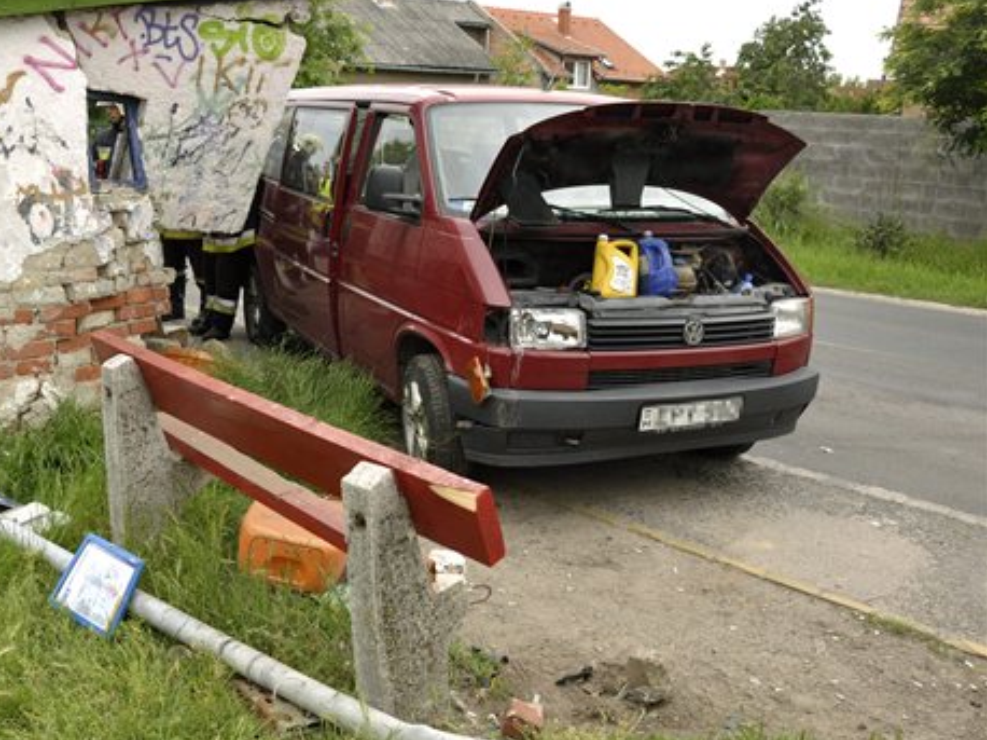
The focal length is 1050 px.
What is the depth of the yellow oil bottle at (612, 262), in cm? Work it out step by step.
Edges: (606, 234), (607, 298)
Physical size ≈ 29.7 cm
Size in the image = sqrt((607 - 606)^2 + (298 - 234)^2) = 64 px
Distance from the camera = focal length * physical size / size in the image = 1050 * 29.7 / 64 = 487.3 cm
